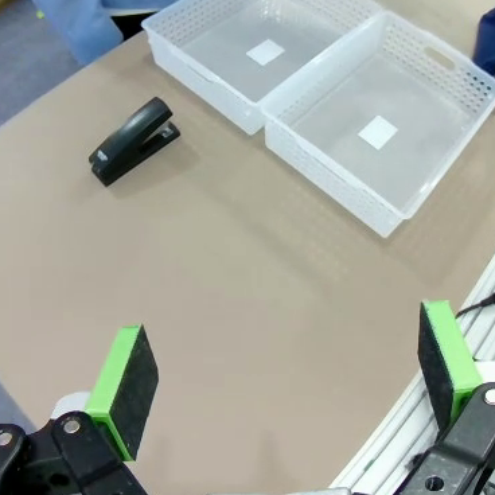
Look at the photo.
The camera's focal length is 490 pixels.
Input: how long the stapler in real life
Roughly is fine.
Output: 12 centimetres
